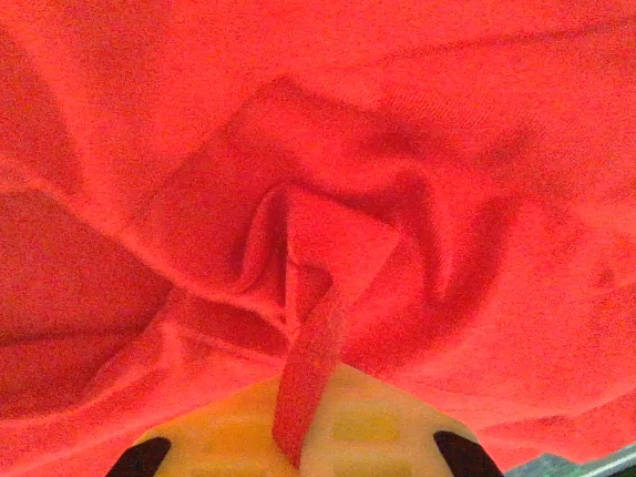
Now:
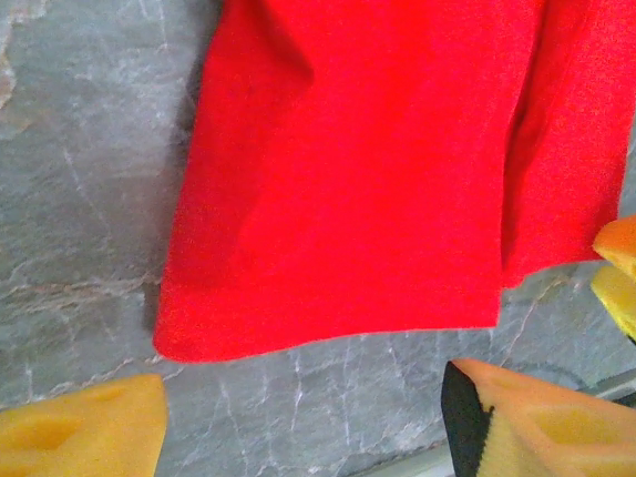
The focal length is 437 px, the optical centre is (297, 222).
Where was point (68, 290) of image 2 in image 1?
out of view
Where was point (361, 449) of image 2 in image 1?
out of view
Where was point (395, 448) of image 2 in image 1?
out of view
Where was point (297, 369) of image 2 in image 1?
out of view
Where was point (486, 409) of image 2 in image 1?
on the gripper
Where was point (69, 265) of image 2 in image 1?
out of view
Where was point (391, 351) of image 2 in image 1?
out of view
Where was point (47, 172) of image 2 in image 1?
out of view
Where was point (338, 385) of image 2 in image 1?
out of view
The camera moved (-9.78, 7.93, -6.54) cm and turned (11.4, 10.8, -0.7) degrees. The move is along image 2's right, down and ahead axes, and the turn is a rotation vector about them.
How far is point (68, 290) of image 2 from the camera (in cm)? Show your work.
Match in image 1: out of view, so can't triangulate
Estimated depth ≈ 10.3 cm
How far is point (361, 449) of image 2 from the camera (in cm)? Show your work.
Match in image 1: out of view, so can't triangulate
Estimated depth ≈ 17.9 cm
